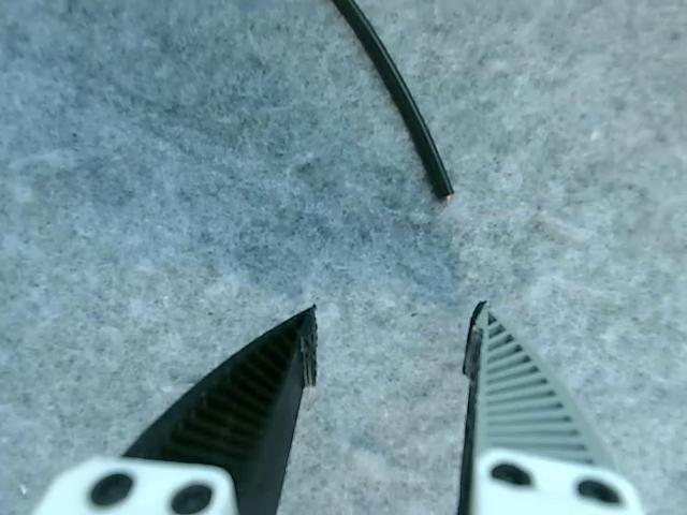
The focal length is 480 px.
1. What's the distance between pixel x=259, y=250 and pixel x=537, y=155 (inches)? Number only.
3.0
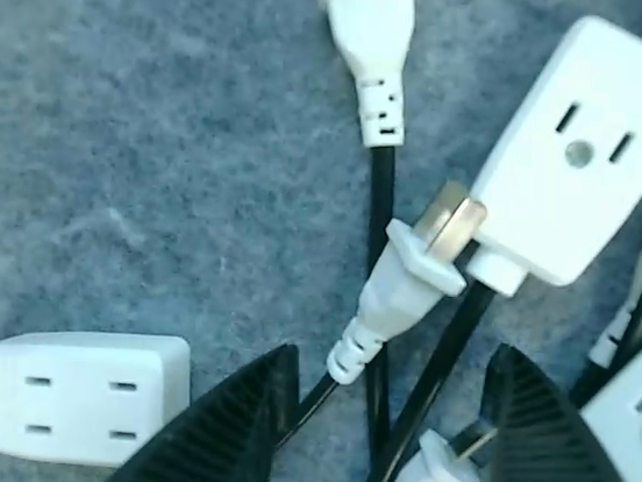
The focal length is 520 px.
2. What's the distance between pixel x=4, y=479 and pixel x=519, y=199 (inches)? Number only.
6.2
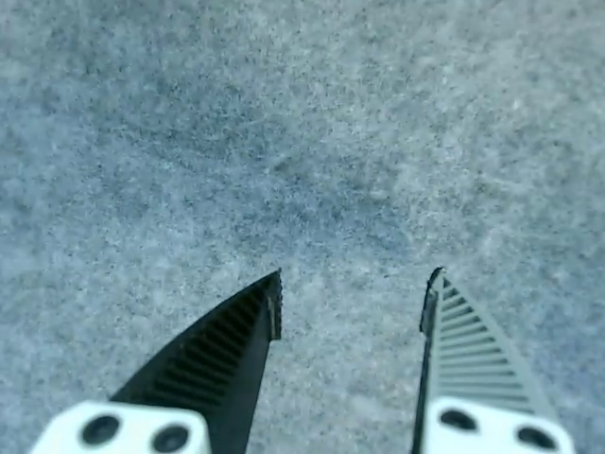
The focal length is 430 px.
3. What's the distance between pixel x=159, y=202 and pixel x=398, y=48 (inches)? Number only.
3.6
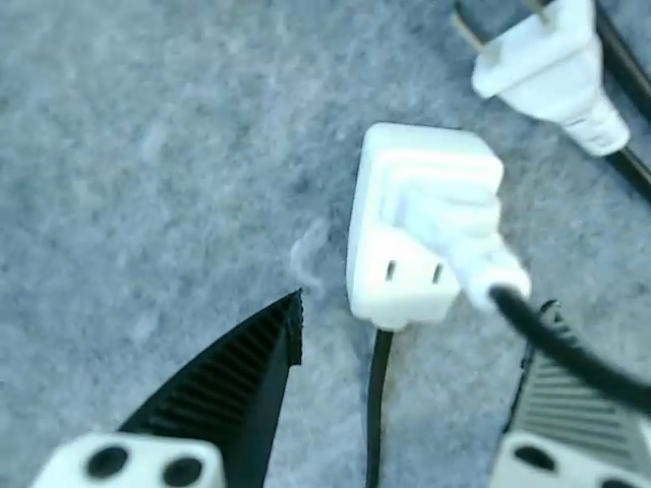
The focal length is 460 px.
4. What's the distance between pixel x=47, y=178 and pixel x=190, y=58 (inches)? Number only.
2.0
